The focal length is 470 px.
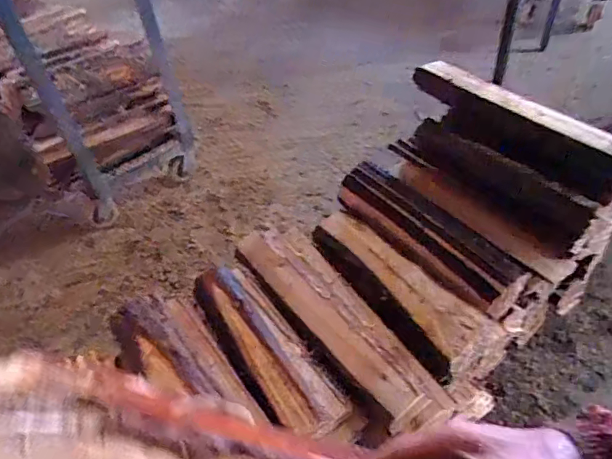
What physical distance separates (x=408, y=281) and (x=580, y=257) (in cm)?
40.9

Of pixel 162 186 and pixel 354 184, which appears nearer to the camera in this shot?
pixel 354 184

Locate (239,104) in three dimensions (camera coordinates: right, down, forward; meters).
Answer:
(-0.312, -0.587, 2.218)

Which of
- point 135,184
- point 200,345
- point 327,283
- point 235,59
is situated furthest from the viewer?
point 235,59

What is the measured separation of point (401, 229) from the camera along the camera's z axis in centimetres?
113.0

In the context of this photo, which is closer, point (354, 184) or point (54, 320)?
point (354, 184)

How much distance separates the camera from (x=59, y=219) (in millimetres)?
1719

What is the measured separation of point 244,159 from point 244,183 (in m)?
0.127

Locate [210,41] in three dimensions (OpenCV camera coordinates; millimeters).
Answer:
(-408, -806, 2018)

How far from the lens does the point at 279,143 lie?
1.997 metres

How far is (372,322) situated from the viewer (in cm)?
101.3

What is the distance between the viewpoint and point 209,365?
36.54 inches

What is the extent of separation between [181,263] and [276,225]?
375mm

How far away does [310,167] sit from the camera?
1.881 m

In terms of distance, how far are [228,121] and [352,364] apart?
1.443 m

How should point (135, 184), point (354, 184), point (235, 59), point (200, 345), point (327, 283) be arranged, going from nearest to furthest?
point (200, 345) < point (327, 283) < point (354, 184) < point (135, 184) < point (235, 59)

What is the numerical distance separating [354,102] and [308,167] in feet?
1.274

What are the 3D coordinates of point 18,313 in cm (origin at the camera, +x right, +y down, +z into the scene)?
(-97.4, 28.5, 159.4)

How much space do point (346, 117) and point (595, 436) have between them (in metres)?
1.787

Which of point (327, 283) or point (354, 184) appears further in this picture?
point (354, 184)

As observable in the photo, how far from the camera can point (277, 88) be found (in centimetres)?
209.2

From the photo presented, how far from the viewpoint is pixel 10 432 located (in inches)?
11.95

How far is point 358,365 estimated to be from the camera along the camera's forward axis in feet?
3.036
